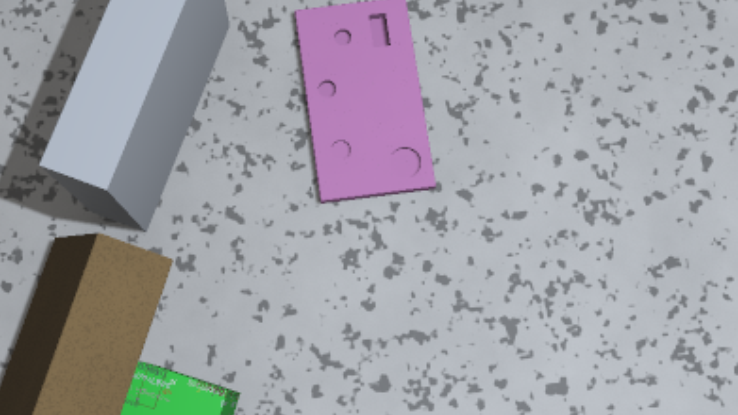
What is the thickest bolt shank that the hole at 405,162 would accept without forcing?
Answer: 19 mm.
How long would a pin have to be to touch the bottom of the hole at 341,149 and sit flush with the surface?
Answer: 3 mm.
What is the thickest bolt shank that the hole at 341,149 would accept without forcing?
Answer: 12 mm.
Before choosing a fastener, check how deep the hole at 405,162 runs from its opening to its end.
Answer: 4 mm.
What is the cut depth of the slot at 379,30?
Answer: 9 mm.
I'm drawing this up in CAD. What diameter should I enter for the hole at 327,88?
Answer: 11 mm.
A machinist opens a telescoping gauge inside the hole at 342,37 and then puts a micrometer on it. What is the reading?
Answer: 11 mm.
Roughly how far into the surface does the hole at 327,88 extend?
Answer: 6 mm.
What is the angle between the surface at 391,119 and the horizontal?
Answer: 0°.
